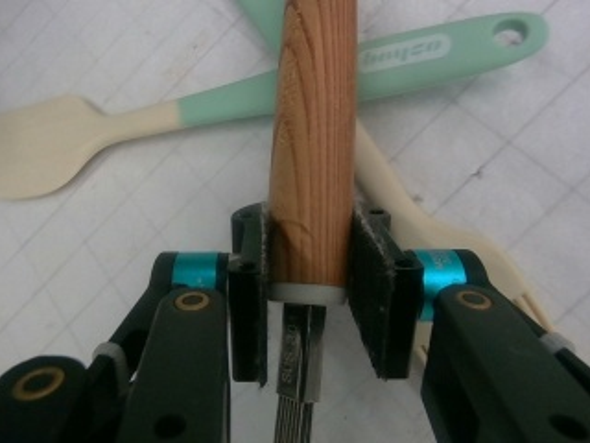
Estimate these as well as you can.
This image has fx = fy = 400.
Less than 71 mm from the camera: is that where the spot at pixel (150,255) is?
Nope.
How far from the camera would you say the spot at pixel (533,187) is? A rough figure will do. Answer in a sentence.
The scene depth at the spot at pixel (533,187) is 110 mm.
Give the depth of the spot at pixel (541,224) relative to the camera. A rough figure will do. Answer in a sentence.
From the viewpoint of this photo, the spot at pixel (541,224) is 108 mm away.
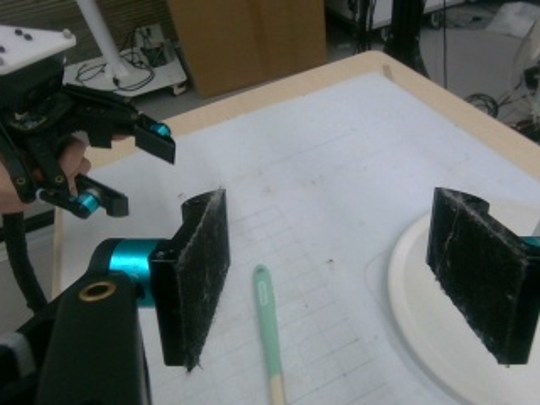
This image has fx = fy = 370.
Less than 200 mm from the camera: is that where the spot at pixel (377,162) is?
Nope.
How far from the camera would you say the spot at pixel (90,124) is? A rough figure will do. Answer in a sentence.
The scene depth at the spot at pixel (90,124) is 315 mm.
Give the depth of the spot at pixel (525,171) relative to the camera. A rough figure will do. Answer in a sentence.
From the viewpoint of this photo, the spot at pixel (525,171) is 390 mm away.
